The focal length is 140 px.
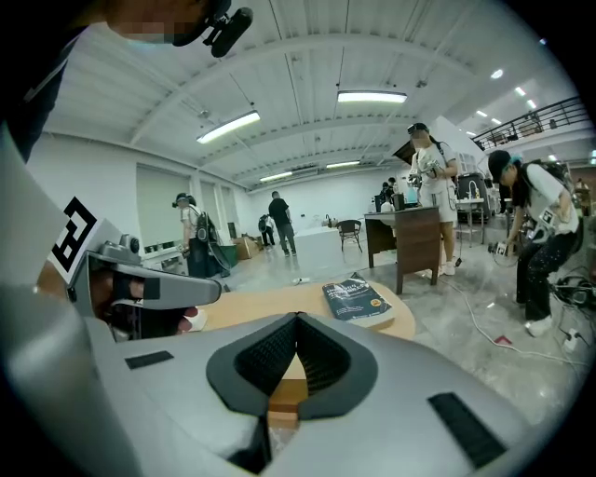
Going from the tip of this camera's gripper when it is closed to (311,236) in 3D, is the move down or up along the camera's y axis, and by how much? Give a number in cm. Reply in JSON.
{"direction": "up", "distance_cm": 13.8}

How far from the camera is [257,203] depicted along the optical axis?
188.76 inches

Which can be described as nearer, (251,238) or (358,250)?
(358,250)

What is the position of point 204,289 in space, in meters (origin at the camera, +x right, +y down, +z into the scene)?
(-0.091, 0.046, 0.117)

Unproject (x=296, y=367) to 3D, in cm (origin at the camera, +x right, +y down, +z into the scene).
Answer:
(-0.5, 30.7, 27.3)

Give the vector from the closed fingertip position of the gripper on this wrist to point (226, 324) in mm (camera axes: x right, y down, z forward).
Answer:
(-280, 279, 368)

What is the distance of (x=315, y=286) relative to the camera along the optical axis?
0.69m

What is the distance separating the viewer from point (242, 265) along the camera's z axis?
3236mm

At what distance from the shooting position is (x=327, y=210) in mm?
4798

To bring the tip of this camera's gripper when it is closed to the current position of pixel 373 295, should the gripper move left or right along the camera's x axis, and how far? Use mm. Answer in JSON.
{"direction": "right", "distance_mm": 271}

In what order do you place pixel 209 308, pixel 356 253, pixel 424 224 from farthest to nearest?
pixel 356 253 > pixel 424 224 > pixel 209 308

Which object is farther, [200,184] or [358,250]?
[200,184]

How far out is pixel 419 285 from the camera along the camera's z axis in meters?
1.11

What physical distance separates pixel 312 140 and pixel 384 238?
3160mm

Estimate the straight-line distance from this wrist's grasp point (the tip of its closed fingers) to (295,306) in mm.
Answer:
494

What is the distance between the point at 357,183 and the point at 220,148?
4.37 meters

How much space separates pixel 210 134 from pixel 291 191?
3.30 meters

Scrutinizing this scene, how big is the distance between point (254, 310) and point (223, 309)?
172 mm

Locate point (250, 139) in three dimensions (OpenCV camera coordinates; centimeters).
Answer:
(-110.5, -232.5, 266.9)

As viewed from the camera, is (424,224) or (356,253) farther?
(356,253)

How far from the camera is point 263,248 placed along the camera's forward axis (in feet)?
16.82

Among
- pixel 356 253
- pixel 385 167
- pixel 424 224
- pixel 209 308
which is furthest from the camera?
pixel 385 167

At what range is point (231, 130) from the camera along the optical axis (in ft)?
7.20

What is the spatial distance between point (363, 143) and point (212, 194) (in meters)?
4.89

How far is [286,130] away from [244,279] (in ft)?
10.37

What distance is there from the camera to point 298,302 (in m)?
0.57

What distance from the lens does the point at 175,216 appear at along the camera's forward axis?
2.44 m
